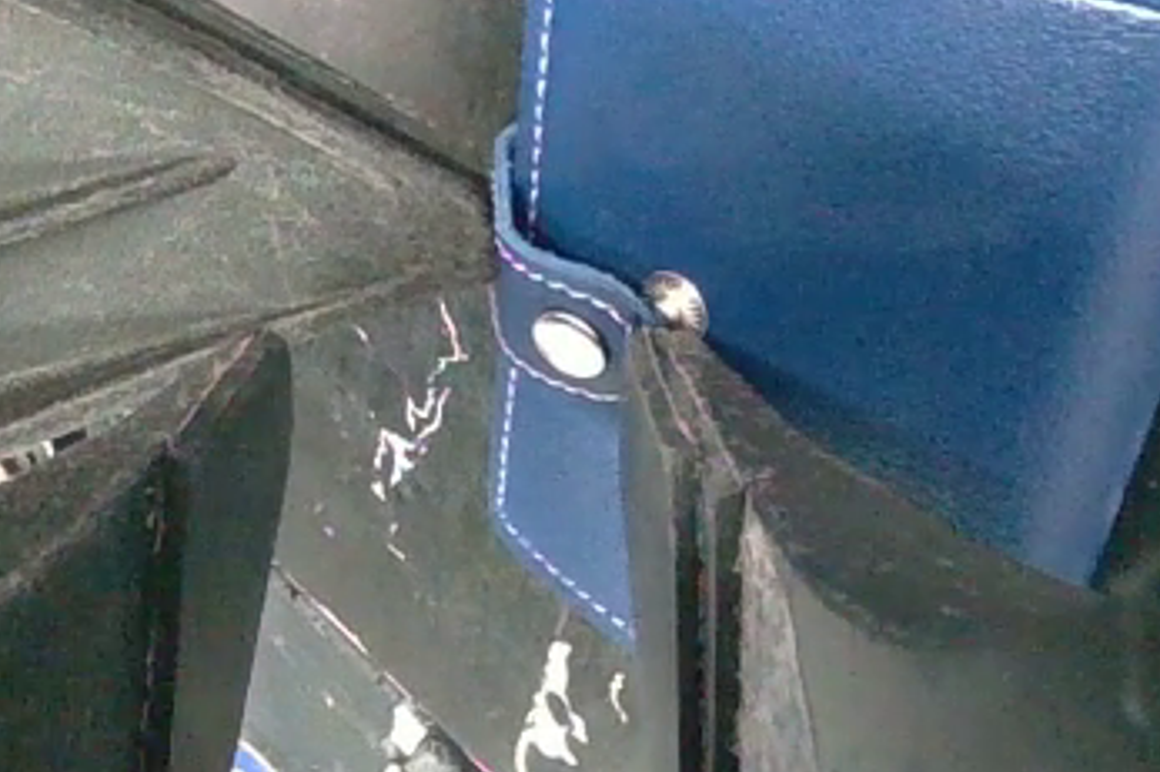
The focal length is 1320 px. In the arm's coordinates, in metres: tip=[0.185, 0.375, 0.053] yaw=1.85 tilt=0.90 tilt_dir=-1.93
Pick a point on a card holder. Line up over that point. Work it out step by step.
Card holder: at (917, 121)
Where the gripper would land: (651, 258)
Offset right in the picture ≈ 0.044 m
Offset up in the picture ≈ 0.034 m
Picture right, in the arm's axes = (cos(yaw), sin(yaw)) = (cos(1.85), sin(1.85)) = (-0.276, 0.961)
Picture up, in the arm's axes = (-sin(yaw), cos(yaw)) = (-0.961, -0.276)
Move = offset right * picture right + offset up * picture up = 0.044 * (-0.276, 0.961) + 0.034 * (-0.961, -0.276) = (-0.045, 0.033) m
Target = tip + move = (0.185, 0.375) + (-0.045, 0.033) = (0.140, 0.408) m
Length of the move = sqrt((-0.045)^2 + 0.033^2) = 0.056 m
Lined up before moving (within 0.02 m)? 0.056 >= 0.02, so no
